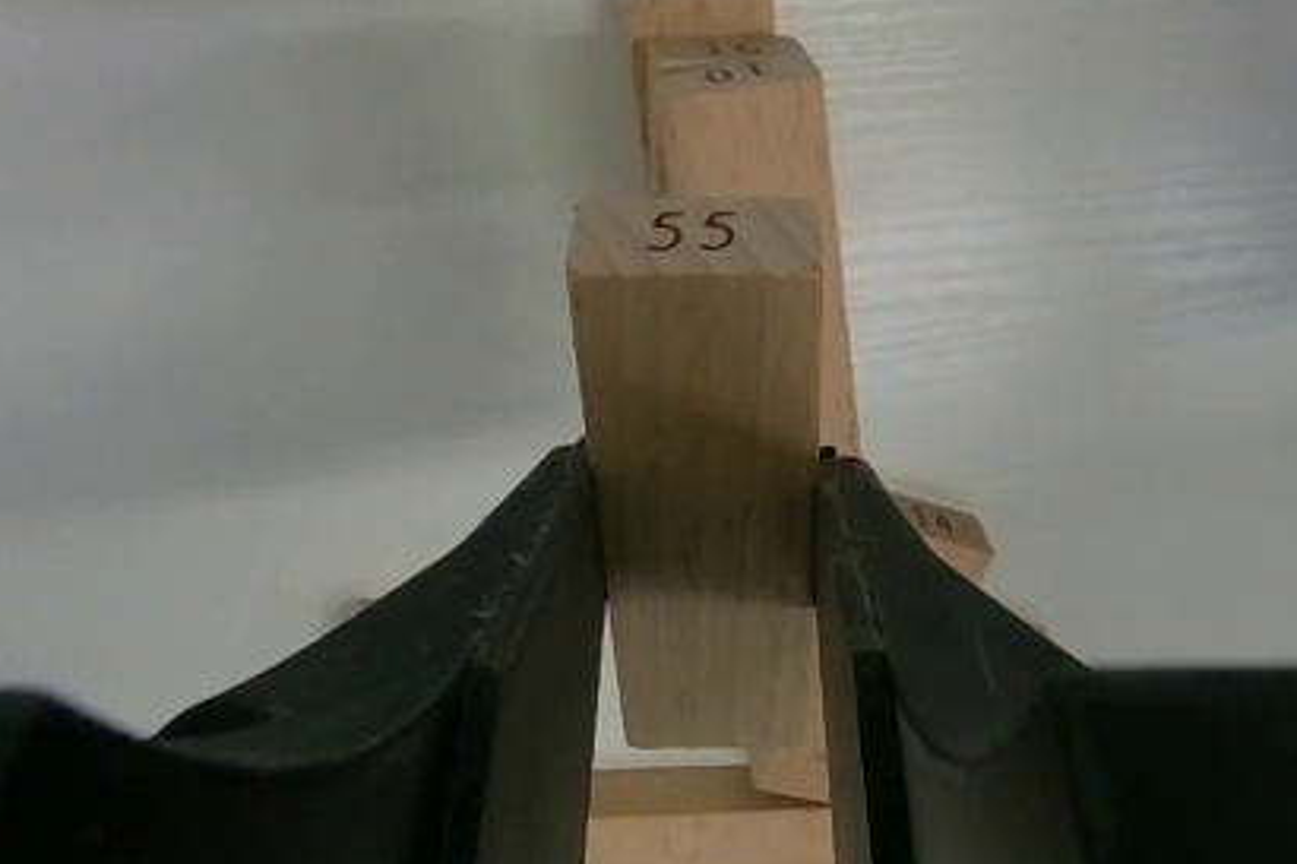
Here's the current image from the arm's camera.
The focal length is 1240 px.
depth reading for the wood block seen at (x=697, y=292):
0.12 m.
